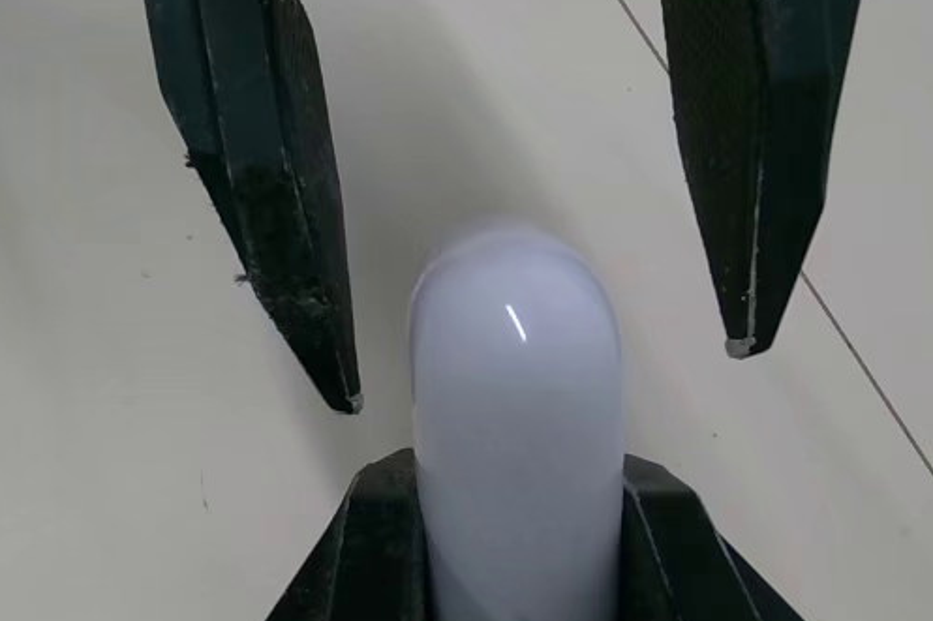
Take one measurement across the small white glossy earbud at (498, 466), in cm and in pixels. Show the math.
Actual size ≈ 2.0 cm
Opposite edges: (419, 466), (622, 466)
Apparent size = 622 - 419 = 203 px
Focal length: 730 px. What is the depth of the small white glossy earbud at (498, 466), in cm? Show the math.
Depth = focal length · actual size / apparent size = 730 · 2.0 / 203 = 7.2 cm
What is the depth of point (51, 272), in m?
0.195
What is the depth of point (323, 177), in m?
0.087
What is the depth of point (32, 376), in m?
0.183
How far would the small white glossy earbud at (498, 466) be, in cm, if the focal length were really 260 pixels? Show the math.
Depth = focal length · actual size / apparent size = 260 · 2.0 / 203 = 2.6 cm
